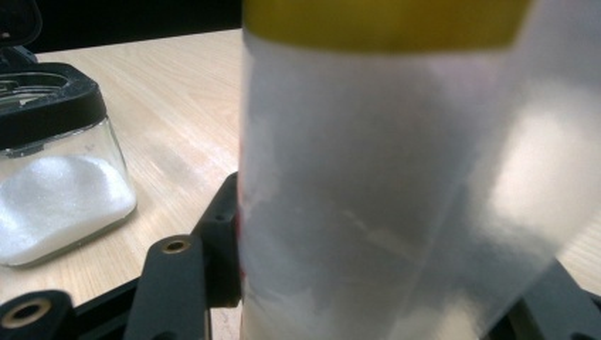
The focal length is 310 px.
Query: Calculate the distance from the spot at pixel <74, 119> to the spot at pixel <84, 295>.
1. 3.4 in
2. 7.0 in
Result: 1
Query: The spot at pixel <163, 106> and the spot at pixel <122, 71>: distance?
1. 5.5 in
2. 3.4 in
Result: 1
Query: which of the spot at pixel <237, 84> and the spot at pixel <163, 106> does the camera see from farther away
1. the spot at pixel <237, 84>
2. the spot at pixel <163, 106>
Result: 1
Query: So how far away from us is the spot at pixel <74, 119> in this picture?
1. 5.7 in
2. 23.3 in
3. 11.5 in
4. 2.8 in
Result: 1
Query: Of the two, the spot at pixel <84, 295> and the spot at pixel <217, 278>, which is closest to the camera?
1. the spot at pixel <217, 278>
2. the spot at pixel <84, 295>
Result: 1
